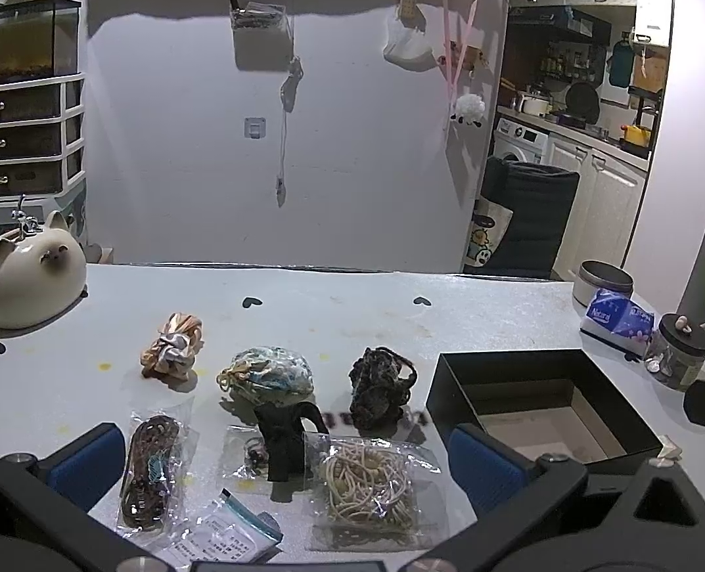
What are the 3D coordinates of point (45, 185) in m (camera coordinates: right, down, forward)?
(-0.717, -0.252, 0.983)

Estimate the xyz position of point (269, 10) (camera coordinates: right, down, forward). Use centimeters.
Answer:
(-18.5, -69.9, 108.4)

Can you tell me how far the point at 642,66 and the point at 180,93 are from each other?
83.68 inches

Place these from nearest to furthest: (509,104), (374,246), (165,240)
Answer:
(165,240), (374,246), (509,104)

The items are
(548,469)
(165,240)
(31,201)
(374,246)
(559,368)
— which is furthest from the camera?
(374,246)

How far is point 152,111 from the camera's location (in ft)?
3.864

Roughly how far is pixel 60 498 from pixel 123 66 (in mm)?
1320

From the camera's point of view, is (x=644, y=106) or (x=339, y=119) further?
(x=644, y=106)

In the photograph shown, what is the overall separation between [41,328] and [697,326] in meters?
0.963

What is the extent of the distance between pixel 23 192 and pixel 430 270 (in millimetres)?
1190

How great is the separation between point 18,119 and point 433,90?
108.0 cm

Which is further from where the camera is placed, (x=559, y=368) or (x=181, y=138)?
(x=181, y=138)

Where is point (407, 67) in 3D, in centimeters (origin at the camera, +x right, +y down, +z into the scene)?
(16.3, -59.7, 124.7)

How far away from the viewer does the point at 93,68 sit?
42.54 inches

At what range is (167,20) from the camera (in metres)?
1.067

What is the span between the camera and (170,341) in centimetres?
50.7

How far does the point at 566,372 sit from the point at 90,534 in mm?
587

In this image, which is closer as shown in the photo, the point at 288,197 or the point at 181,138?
the point at 181,138

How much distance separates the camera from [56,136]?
0.951m

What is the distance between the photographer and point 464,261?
5.299 feet

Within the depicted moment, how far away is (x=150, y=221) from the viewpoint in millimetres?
1307

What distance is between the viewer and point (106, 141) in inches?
46.54

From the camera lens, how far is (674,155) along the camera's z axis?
5.792 feet
